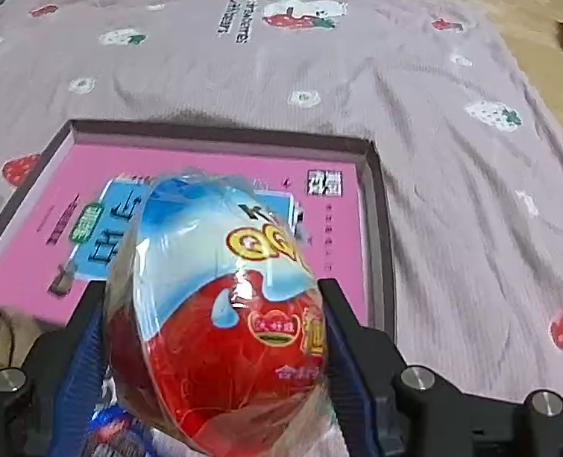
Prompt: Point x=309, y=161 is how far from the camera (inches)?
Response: approximately 16.9in

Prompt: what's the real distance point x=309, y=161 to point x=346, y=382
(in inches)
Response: approximately 14.0in

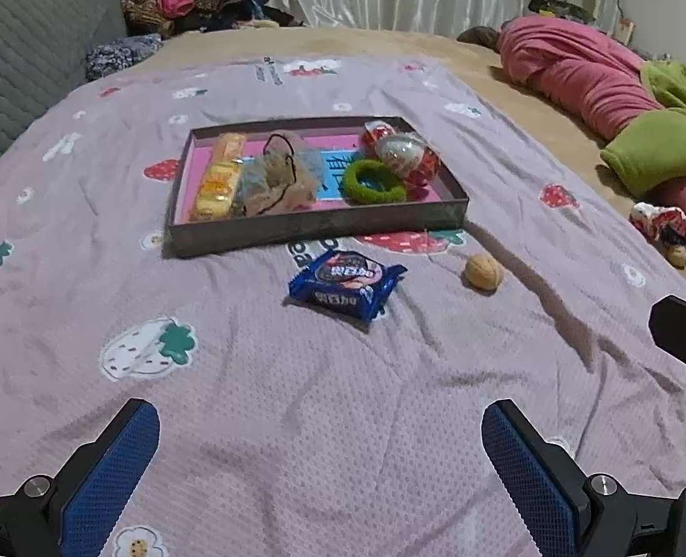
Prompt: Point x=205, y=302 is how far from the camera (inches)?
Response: approximately 11.7in

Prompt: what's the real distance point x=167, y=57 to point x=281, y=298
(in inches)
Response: approximately 44.7in

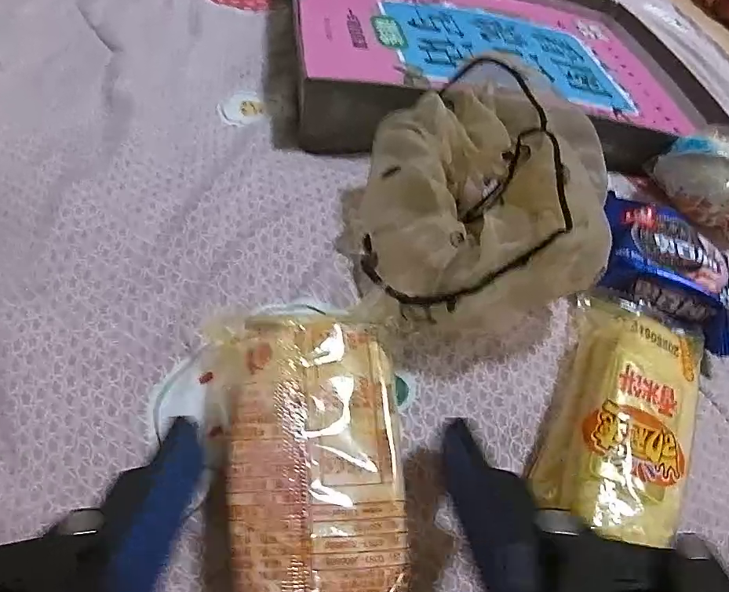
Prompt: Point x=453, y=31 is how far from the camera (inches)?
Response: approximately 11.4in

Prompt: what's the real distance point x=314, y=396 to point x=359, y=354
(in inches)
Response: approximately 0.6in

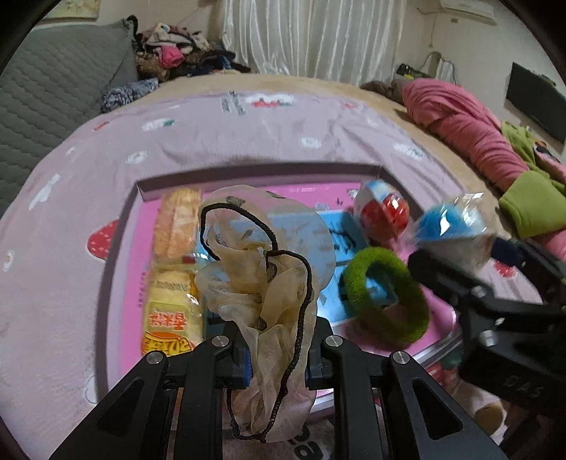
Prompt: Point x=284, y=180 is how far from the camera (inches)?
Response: approximately 9.5in

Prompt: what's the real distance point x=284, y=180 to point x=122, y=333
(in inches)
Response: approximately 8.7in

